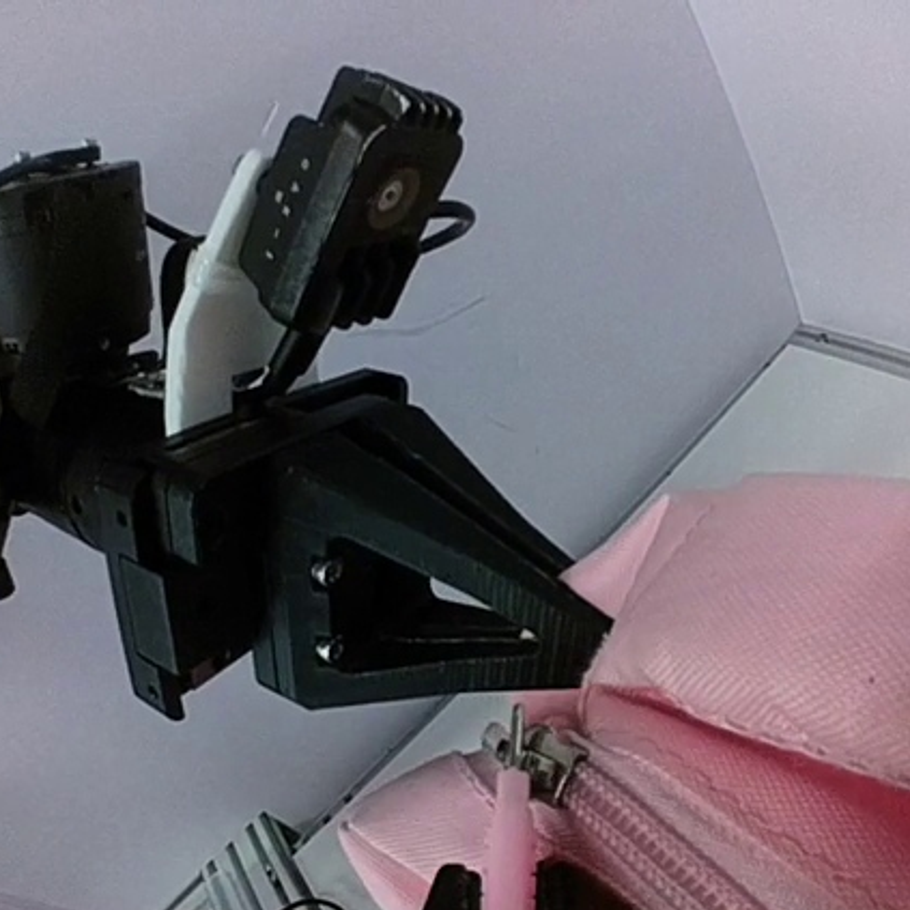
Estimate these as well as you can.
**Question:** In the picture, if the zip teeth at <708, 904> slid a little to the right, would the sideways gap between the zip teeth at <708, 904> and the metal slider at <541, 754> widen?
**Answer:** yes

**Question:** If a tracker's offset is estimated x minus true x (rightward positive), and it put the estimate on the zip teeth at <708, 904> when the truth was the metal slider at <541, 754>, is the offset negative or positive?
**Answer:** positive

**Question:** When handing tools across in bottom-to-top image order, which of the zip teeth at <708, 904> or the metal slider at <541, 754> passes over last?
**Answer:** the metal slider

